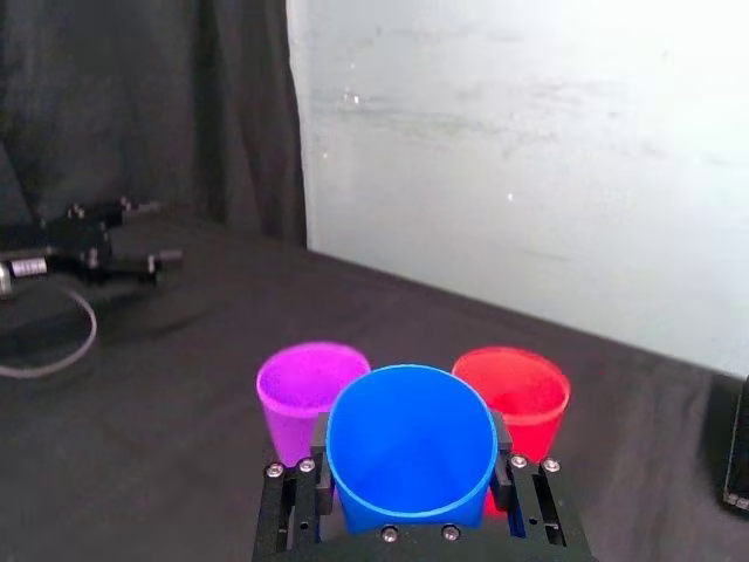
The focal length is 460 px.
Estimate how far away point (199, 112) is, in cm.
84.8
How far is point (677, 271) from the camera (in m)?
0.652
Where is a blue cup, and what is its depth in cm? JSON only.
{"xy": [412, 433], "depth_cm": 18.5}
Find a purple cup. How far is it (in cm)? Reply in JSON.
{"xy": [302, 379], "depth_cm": 29.1}
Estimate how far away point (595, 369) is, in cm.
40.5
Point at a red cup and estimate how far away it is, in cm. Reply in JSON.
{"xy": [519, 383], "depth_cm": 28.6}
